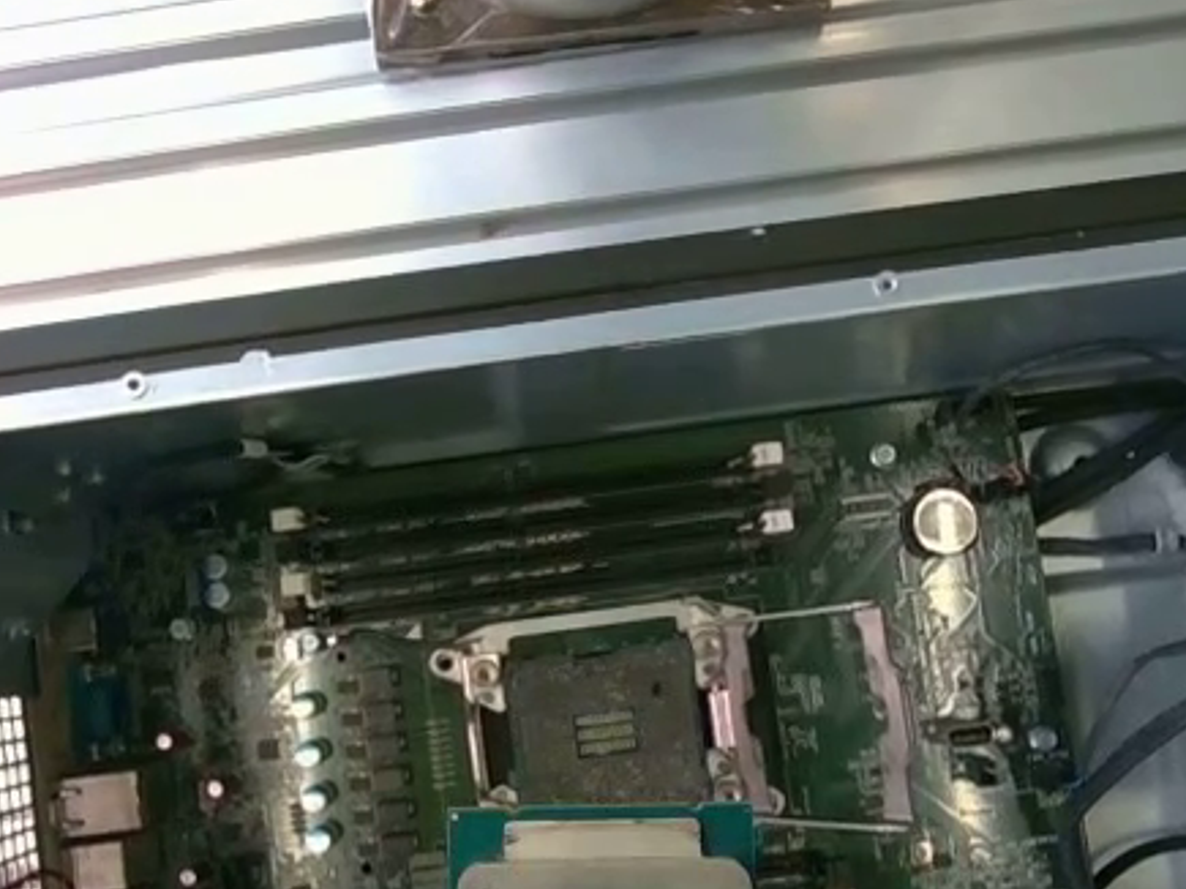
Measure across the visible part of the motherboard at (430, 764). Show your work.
Physical size ≈ 30.1 cm
Edges: (62, 784), (1063, 730)
Size in the image = √((1063 - 62)² + (784 - 730)²) = 1002 px
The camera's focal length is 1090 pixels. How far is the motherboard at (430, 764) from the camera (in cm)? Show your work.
Distance = focal length · physical size / size in the image = 1090 · 30.1 / 1002 = 32.7 cm
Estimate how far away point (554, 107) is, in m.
0.375
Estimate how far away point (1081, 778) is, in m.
0.329
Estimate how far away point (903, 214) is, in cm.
19.6
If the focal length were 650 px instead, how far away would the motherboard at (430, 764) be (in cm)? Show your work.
Distance = focal length · physical size / size in the image = 650 · 30.1 / 1002 = 19.5 cm
